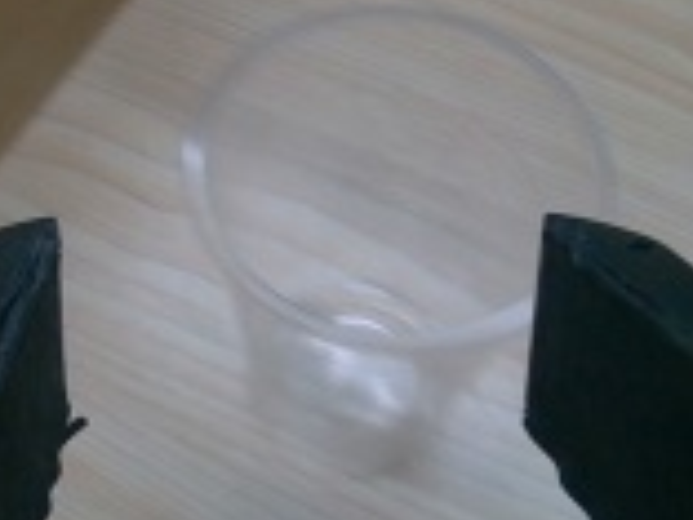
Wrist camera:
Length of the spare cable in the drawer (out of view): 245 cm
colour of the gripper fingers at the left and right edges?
very dark, near black
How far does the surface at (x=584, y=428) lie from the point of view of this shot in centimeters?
9.4cm, roughly.
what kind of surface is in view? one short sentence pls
It's a light surface with a wood-grain pattern.
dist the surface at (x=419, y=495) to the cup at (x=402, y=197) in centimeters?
It comes to 7.6cm.
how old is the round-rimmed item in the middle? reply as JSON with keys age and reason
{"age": null, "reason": "can't tell age from a photo"}
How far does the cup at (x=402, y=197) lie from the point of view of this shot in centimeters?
The depth is 26.0cm.
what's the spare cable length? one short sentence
The spare cable is 245 cm long.
